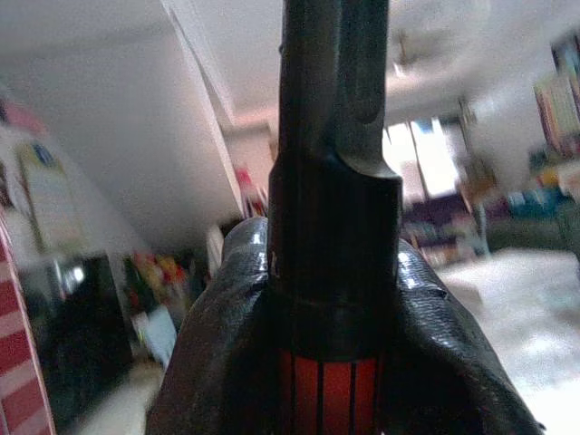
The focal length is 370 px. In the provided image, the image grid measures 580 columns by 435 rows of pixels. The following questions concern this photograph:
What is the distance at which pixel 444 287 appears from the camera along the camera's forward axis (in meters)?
0.065

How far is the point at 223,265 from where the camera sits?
0.231 ft

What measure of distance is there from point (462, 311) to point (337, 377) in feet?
0.076

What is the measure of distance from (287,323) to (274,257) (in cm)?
1.1

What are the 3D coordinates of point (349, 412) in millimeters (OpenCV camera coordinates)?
(10, 33, 62)

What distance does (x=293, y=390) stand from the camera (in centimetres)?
6.3

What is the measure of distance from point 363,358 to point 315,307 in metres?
0.012

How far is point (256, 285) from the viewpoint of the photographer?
0.064 m

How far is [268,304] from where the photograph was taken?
0.063 meters

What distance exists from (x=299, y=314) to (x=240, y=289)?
0.011m

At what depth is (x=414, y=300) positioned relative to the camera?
6.1 centimetres

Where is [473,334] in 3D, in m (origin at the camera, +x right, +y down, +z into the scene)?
(0.028, 0.018, 0.056)

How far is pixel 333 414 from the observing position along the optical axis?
62 mm

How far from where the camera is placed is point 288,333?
0.061 m

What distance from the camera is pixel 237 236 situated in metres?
0.080

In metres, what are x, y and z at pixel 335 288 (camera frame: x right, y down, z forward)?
(0.007, 0.011, 0.058)
